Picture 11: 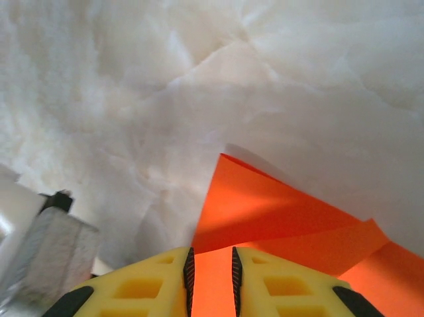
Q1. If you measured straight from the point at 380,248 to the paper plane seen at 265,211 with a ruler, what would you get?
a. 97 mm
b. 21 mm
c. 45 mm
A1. c. 45 mm

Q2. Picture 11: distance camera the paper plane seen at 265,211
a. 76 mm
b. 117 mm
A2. b. 117 mm

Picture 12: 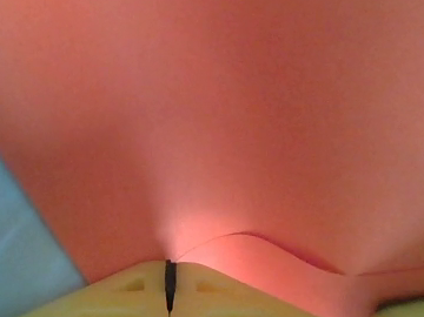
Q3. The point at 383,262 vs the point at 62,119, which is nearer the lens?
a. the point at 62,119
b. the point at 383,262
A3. a. the point at 62,119

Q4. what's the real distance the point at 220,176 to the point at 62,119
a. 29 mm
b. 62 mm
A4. a. 29 mm

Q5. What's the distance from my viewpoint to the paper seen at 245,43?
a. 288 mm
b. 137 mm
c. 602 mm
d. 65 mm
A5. d. 65 mm

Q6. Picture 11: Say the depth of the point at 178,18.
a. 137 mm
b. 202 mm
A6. a. 137 mm

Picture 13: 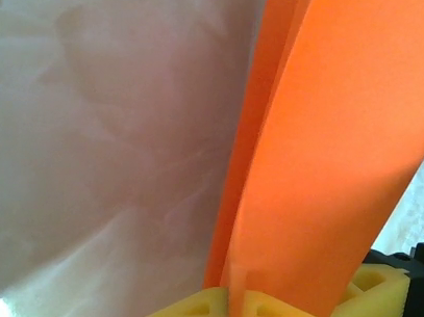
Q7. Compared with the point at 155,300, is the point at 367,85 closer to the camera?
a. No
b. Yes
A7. b. Yes

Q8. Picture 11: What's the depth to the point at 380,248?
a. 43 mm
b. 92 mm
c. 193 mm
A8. b. 92 mm

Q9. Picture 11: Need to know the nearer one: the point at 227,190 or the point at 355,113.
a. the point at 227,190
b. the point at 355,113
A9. b. the point at 355,113

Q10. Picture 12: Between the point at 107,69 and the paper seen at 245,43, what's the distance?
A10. 20 mm

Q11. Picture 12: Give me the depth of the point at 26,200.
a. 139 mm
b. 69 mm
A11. b. 69 mm

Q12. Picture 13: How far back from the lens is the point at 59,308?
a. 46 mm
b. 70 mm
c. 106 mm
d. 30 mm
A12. c. 106 mm

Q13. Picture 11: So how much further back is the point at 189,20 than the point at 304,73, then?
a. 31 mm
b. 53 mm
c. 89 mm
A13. a. 31 mm

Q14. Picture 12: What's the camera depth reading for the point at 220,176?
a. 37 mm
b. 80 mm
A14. b. 80 mm

